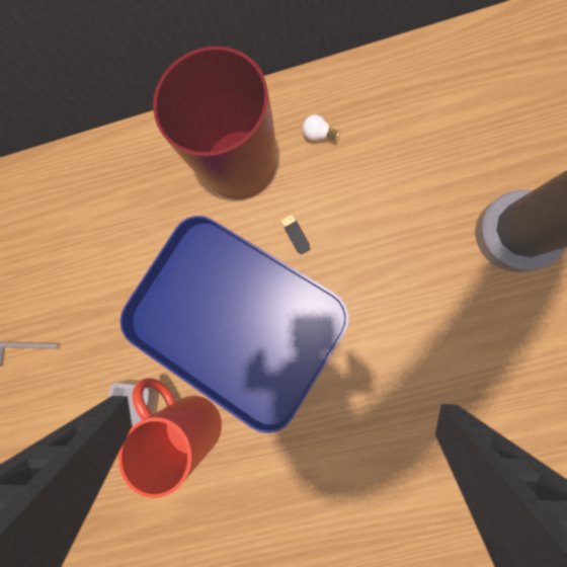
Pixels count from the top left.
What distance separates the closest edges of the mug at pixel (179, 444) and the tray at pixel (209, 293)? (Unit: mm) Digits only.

10

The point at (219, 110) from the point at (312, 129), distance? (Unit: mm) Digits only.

110

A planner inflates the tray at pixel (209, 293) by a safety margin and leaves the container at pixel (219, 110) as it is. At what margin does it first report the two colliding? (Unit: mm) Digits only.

34

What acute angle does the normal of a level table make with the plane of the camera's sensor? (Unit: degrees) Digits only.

81

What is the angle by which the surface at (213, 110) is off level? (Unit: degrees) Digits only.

86

